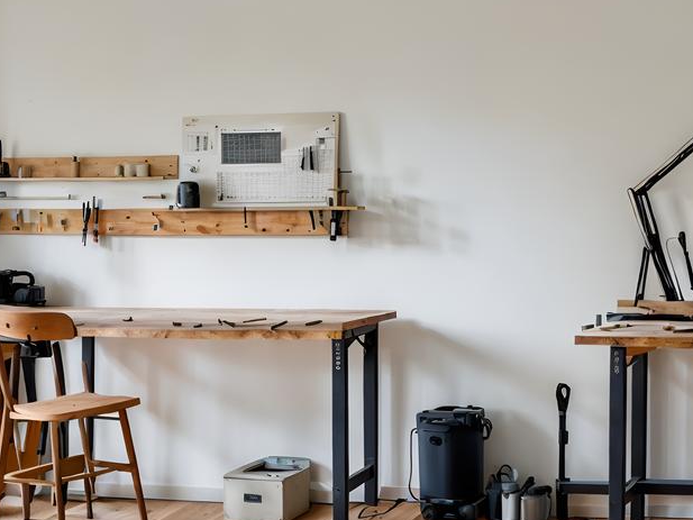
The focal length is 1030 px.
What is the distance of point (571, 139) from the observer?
4.41 metres

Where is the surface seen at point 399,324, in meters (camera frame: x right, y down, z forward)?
(0.24, 0.29, 4.65)

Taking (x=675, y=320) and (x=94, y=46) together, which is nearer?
(x=675, y=320)

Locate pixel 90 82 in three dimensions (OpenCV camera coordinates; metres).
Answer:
(-1.15, -0.82, 4.99)

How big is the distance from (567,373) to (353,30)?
1.80 meters

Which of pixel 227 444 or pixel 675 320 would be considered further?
pixel 227 444

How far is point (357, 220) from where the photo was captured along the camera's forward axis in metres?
4.68

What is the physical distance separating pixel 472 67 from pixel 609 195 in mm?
829

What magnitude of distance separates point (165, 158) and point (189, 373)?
98cm

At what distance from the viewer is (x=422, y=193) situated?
4592 mm

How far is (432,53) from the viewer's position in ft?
15.0

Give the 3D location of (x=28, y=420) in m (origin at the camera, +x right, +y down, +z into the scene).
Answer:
(-1.16, 0.60, 4.10)

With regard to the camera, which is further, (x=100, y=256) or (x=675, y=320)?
(x=100, y=256)

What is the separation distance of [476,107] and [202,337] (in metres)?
1.52

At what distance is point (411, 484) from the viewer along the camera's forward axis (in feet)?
15.1

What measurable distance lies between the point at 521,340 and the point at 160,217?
1.73 m

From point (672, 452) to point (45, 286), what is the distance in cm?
296

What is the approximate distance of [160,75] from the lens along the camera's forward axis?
4902 millimetres

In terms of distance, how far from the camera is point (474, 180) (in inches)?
178

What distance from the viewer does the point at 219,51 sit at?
15.8 ft

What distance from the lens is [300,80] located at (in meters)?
4.73
